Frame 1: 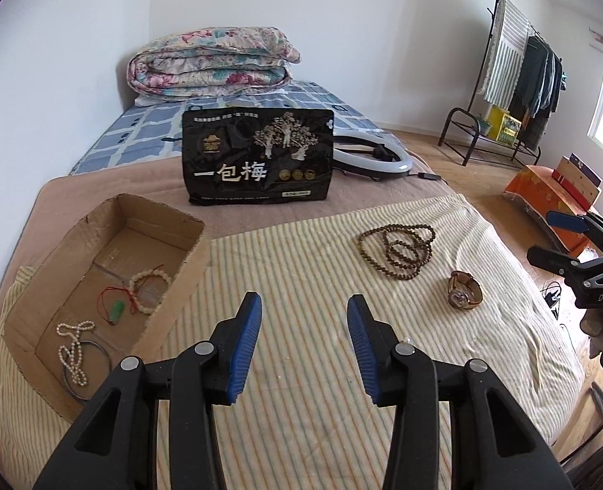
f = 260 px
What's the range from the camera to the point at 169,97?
32.7 inches
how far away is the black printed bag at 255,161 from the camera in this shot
14.7 inches
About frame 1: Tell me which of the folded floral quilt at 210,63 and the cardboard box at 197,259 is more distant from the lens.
the folded floral quilt
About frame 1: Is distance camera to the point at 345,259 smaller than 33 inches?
yes
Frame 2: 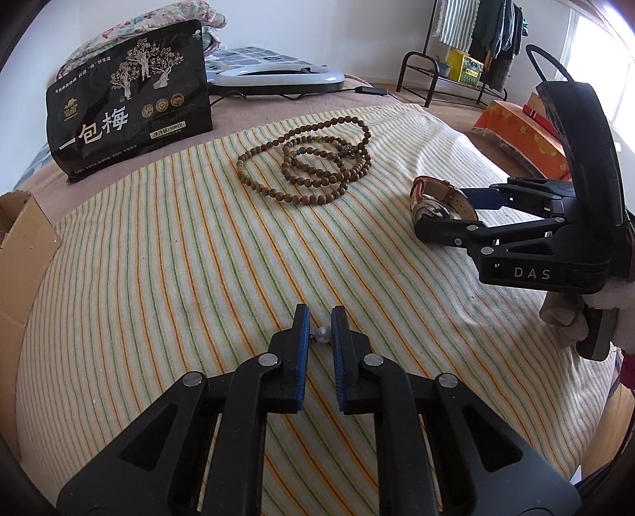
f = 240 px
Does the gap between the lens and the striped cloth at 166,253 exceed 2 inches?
yes
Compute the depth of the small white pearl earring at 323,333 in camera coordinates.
4.8 inches
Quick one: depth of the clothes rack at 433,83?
50.0 inches
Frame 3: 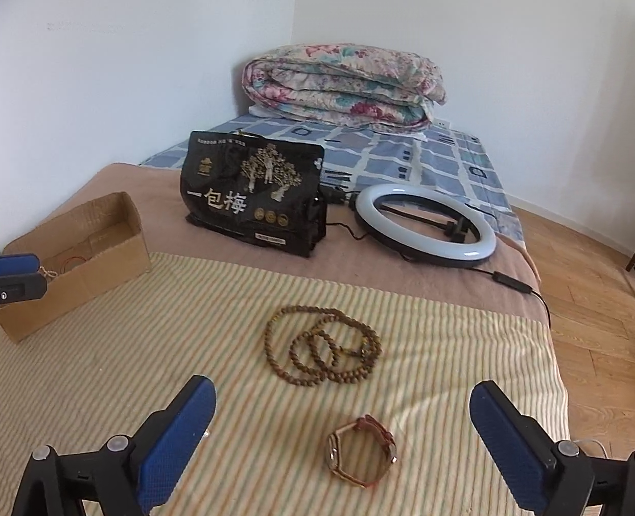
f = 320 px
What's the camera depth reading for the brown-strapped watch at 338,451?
8.4 inches
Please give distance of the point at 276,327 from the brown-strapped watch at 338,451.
6.1 inches
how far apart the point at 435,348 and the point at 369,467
6.0 inches
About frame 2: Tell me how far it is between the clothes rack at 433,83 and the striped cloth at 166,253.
72.7 inches
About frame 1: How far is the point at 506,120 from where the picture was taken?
55.7 inches
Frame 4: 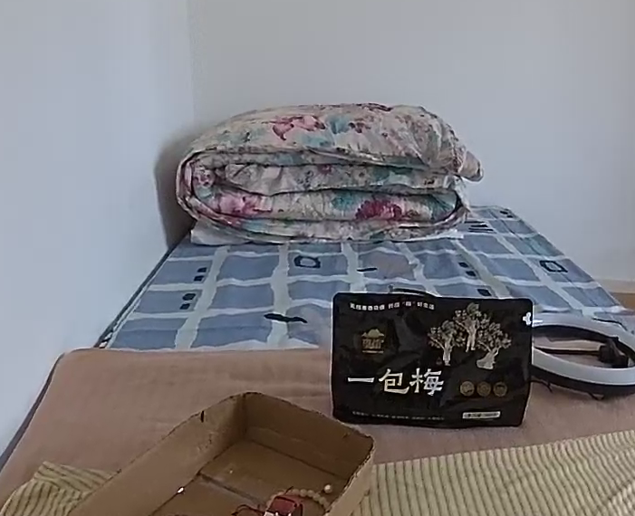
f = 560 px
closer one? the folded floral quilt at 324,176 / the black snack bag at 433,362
the black snack bag
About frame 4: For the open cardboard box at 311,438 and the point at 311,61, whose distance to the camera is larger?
the point at 311,61
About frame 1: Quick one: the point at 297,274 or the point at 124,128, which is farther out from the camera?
the point at 124,128
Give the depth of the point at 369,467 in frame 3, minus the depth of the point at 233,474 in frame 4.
-12.3 inches
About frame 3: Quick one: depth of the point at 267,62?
39.4 inches
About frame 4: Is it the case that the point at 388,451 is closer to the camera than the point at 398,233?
yes
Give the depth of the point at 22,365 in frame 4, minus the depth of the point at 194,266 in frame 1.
15.2 inches
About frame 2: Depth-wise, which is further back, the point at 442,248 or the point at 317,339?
the point at 442,248
